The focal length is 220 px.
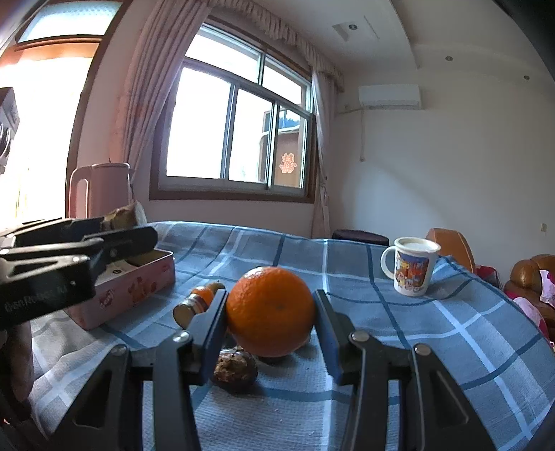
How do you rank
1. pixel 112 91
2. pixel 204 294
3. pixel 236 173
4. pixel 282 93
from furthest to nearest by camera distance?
pixel 282 93 → pixel 236 173 → pixel 112 91 → pixel 204 294

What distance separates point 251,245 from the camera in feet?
1.63

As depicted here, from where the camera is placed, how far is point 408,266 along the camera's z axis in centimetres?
33.8

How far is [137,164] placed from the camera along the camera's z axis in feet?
3.20

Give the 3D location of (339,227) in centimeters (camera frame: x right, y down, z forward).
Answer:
(78.4, 2.2, 270.3)

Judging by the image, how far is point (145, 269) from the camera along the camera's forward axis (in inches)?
10.37

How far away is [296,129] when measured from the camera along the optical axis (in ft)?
7.73

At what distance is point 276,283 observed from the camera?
9.9 centimetres

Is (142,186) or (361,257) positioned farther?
(142,186)

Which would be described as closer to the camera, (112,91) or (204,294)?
(204,294)

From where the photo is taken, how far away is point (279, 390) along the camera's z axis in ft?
0.46

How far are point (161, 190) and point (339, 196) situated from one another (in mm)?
2108

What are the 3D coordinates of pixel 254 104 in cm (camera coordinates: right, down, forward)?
(-20.3, -112.7, 179.4)

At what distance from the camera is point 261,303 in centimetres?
9.2

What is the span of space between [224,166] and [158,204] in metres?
0.63

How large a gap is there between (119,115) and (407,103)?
2.64m

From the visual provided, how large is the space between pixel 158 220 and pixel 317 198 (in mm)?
1833

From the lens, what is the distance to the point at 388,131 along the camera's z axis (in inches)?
85.57

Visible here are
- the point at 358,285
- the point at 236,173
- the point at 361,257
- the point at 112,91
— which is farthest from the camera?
the point at 236,173

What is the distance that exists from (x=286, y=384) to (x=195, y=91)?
1744 mm

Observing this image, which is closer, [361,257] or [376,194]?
[361,257]

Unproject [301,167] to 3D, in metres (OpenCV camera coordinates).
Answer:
(0.281, -0.686, 2.488)

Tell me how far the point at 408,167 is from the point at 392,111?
0.72 m
